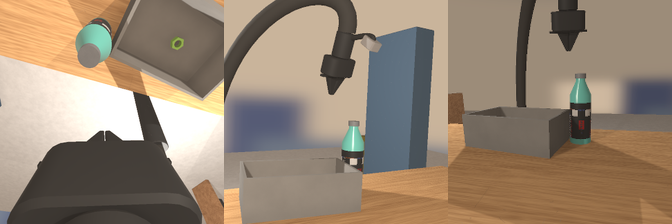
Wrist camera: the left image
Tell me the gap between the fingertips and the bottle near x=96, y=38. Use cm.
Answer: About 13.6 cm.
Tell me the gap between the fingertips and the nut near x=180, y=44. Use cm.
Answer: About 30.9 cm.
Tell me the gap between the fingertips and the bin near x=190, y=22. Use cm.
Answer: About 33.3 cm.
